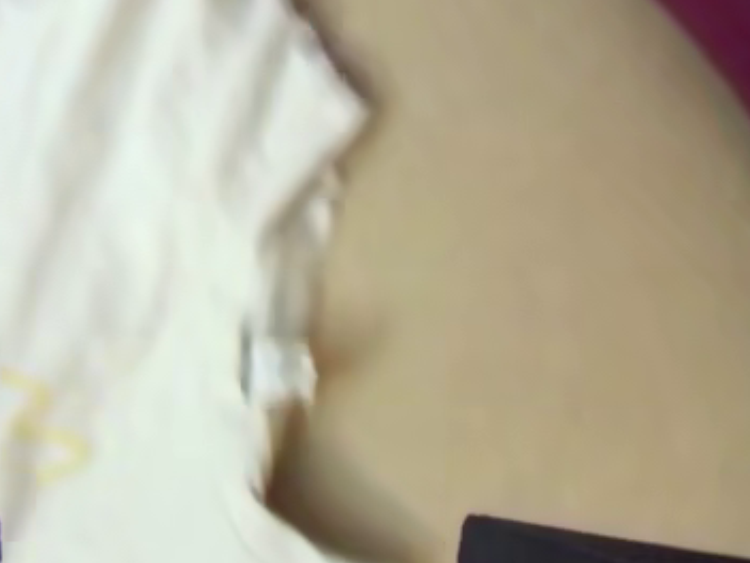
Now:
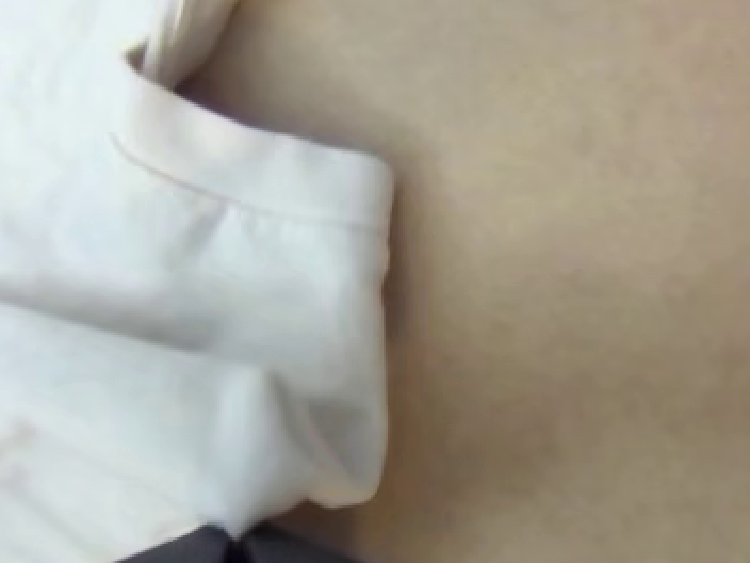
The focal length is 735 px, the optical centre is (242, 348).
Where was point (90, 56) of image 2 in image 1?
[181, 439]
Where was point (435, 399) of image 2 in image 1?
out of view
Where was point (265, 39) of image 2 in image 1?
[308, 430]
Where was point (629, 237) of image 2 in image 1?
hidden
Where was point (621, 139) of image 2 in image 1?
[544, 486]
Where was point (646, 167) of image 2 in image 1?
[561, 501]
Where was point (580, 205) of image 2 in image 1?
hidden
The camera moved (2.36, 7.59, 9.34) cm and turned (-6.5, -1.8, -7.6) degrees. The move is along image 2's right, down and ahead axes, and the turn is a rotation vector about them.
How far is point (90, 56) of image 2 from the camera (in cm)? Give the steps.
Match in image 1: (181, 439)
Lens distortion: too large to triangulate
Depth ≈ 17.8 cm
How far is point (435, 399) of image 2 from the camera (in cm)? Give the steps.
Match in image 1: out of view, so can't triangulate
Depth ≈ 14.9 cm
